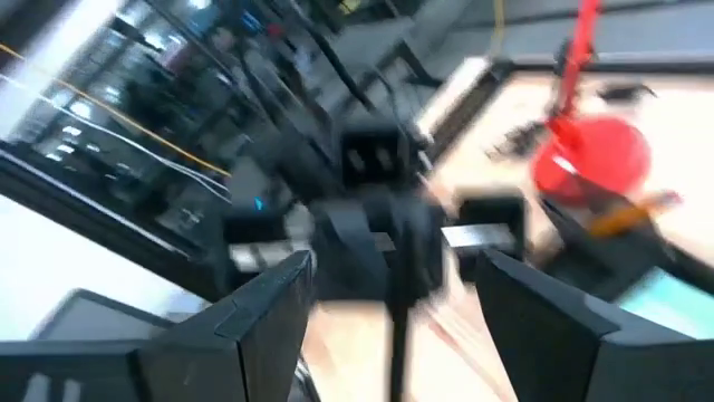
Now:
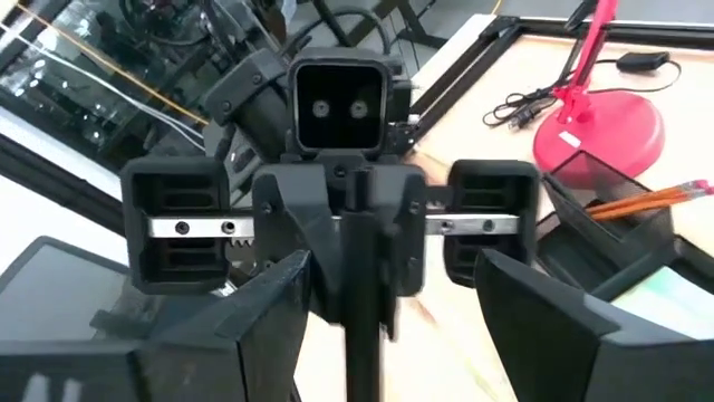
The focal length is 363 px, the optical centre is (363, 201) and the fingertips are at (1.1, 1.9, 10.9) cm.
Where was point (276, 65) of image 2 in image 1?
[308, 123]
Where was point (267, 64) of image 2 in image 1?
[302, 124]
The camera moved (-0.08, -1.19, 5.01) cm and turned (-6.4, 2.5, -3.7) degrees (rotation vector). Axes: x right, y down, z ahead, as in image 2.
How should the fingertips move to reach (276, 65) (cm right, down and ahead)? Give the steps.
Same point in image 1: (308, 123)
Lens distortion: small, but the parallax is too slight for a reliable depth
Depth ≈ 24.0 cm
Right of the camera = (x − centre x) × depth ÷ focal length = (276 − 363) × 24.0 ÷ 363 = -5.8 cm
Down from the camera = (y − centre y) × depth ÷ focal length = (65 − 201) × 24.0 ÷ 363 = -9.0 cm
From the fingertips = (right, down, depth) − fingertips = (-5.8, -9.0, 24.0) − (1.1, 1.9, 10.9) = (-6.9, -10.9, 13.1) cm
Between the fingers? no
